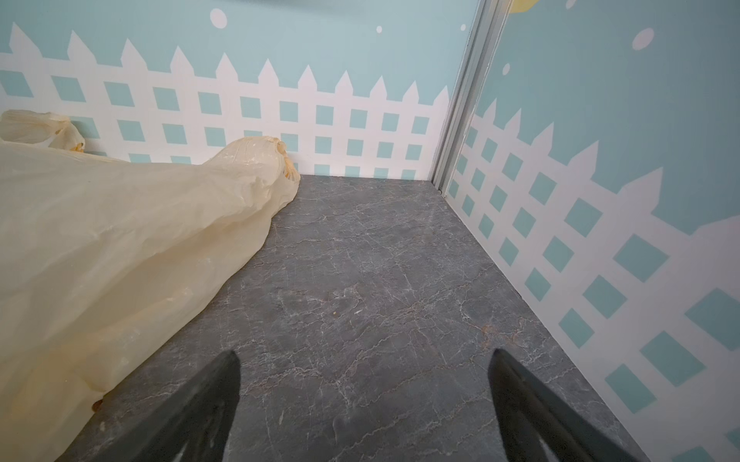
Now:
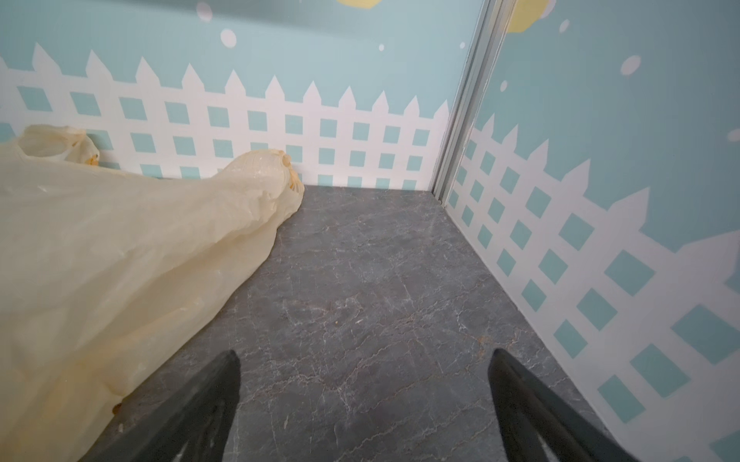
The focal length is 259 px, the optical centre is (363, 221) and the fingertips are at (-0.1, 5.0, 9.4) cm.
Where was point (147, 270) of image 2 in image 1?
[127, 255]
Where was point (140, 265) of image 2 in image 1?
[117, 248]
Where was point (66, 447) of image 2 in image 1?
[37, 446]
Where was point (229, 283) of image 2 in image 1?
[220, 273]
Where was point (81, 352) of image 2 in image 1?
[55, 343]
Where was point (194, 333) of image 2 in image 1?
[182, 325]
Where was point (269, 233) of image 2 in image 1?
[263, 222]
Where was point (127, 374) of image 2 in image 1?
[109, 368]
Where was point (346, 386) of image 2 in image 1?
[345, 379]
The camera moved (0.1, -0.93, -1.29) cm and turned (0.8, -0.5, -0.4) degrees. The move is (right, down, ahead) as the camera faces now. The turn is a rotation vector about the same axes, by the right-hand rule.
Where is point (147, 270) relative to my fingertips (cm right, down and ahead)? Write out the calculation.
Same point in image 1: (127, 255)
Lens distortion: small
Without the rotation = (127, 255) rotated by (-0.8, 0.5, 0.4) degrees = (130, 257)
Parallax in x = 130 - 147 = -17 px
Pixels from centre = 130 - 363 = -233 px
Depth = (focal length × move right - pixels from centre × move ahead) / parallax = (259 × 0.1 - (-233) × (-1.29)) / (-17) = (25.9 - 300.57) / (-17) = -274.67 / (-17) = 16.2 cm
Right of the camera ≈ -13.5 cm
Down from the camera ≈ 2.9 cm
From the fingertips = (right, down, depth) - fingertips = (-13.5, 2.9, 16.2) - (-0.1, 5.0, 9.4) = (-13.4, -2.1, 6.8) cm
Is that point where the fingertips would close? no
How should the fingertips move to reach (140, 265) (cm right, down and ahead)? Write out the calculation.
Same point in image 1: (117, 248)
Lens distortion: small
Without the rotation = (117, 248) rotated by (-0.8, 0.5, 0.4) degrees = (121, 250)
Parallax in x = 121 - 140 = -19 px
Pixels from centre = 121 - 363 = -242 px
Depth = (focal length × move right - pixels from centre × move ahead) / parallax = (259 × 0.1 - (-242) × (-1.29)) / (-19) = (25.9 - 312.18) / (-19) = -286.28 / (-19) = 15.1 cm
Right of the camera ≈ -13.0 cm
Down from the camera ≈ 2.4 cm
From the fingertips = (right, down, depth) - fingertips = (-13.0, 2.4, 15.1) - (-0.1, 5.0, 9.4) = (-12.9, -2.6, 5.7) cm
Is that point where the fingertips would close? no
